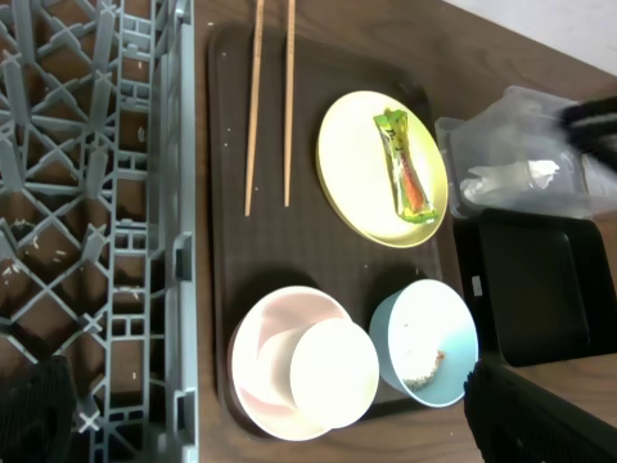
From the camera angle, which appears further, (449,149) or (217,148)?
(449,149)

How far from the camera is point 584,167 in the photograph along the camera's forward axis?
2.346 ft

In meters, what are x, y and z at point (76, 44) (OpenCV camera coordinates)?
(-0.193, -0.156, 0.329)

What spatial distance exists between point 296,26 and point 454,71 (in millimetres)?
265

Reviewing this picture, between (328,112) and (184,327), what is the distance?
0.293 meters

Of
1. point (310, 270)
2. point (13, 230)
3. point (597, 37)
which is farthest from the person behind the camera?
point (597, 37)

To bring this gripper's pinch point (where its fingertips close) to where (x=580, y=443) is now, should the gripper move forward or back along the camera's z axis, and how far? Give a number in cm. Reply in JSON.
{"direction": "back", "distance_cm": 2.9}

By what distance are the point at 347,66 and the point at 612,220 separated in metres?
0.566

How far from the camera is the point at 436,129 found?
0.563 metres

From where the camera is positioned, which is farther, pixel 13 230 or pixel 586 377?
pixel 586 377

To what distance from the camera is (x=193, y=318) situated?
0.252 meters

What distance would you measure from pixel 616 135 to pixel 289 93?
28.7cm

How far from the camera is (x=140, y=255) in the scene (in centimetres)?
32.5

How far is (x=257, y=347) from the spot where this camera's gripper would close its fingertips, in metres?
0.280

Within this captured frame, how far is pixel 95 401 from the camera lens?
0.947 feet

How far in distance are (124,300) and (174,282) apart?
73 mm

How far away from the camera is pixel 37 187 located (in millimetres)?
294

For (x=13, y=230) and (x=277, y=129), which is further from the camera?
(x=277, y=129)

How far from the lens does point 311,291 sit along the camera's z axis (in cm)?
35.6

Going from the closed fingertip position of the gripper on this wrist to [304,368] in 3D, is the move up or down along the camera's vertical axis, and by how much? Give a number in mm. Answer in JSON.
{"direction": "down", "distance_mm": 59}

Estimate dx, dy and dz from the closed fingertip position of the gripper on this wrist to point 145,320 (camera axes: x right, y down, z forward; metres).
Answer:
(-0.117, 0.035, 0.219)

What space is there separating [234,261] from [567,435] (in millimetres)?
327

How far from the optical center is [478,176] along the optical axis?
0.545 meters

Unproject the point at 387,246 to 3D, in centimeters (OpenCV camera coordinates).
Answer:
(8.7, 1.7, 47.6)

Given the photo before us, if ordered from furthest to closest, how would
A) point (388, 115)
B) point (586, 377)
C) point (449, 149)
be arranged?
point (586, 377), point (449, 149), point (388, 115)

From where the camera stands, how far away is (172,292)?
0.883 feet

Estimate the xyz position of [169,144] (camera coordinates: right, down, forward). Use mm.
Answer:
(-104, -65, 303)
